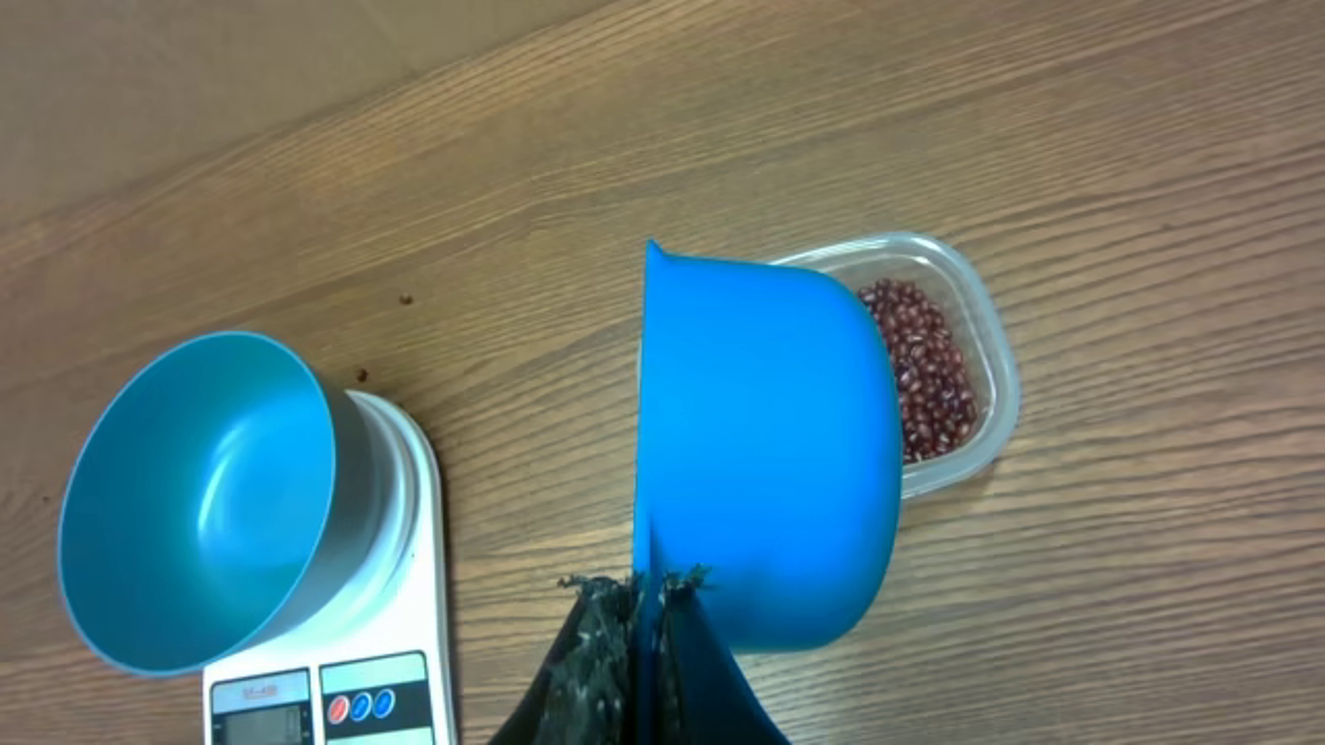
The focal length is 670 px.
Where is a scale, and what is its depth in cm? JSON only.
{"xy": [342, 683], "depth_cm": 36.4}
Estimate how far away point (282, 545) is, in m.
0.380
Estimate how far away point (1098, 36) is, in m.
0.386
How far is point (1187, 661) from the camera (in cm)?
28.9
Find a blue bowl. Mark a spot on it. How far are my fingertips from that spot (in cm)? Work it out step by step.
Where the fingertips would meet: pixel (655, 615), depth: about 9.5 cm
Blue bowl: pixel (218, 518), depth: about 39.0 cm
Forward = object depth - fingertip depth = 39.0 - 9.5 = 29.5 cm
Right of the fingertips: about -25.6 cm
Down from the fingertips: about 5.2 cm
Straight-line distance = sqrt(forward^2 + right^2 + down^2) = sqrt(29.5^2 + (-25.6)^2 + 5.2^2) = 39.4 cm
